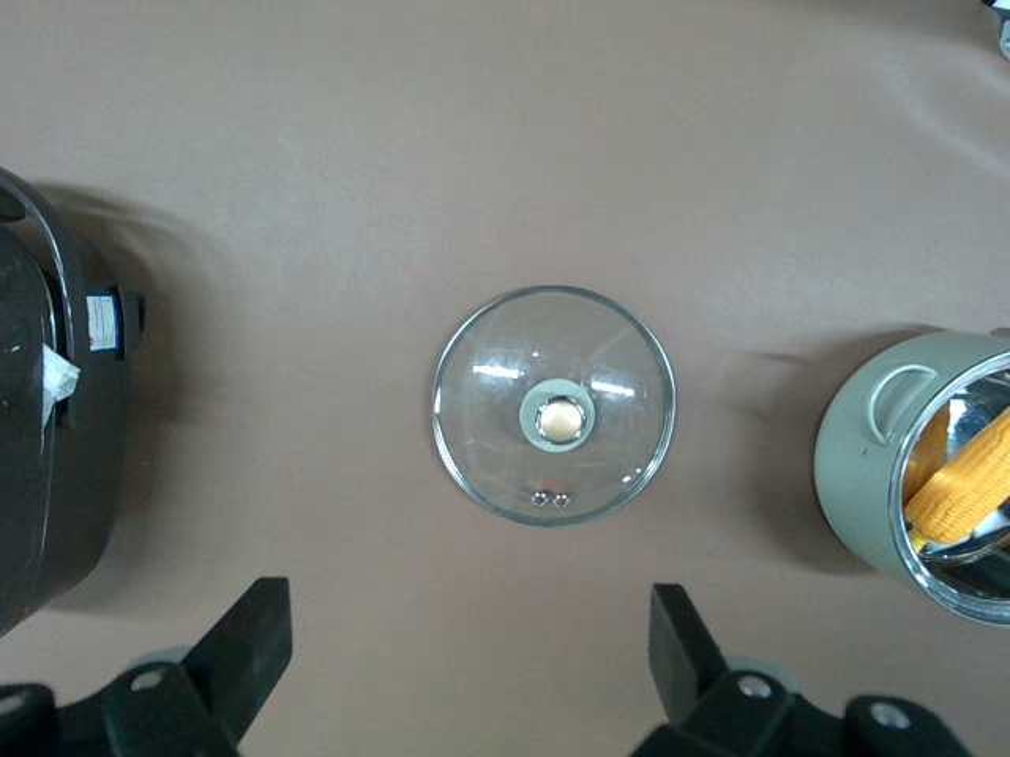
Assuming the camera doesn't move, which way should the pot at (x=860, y=475) be pushed sideways so it sits in the horizontal centre of the image?
left

Is the lid wider than a width of 51 cm? Reply YES or NO.
NO.

Which way, right or left, should the corn be shifted to be centred horizontally in the image?
left

Across the image, toward the lid, which way does the corn need to go? Left or right?
left

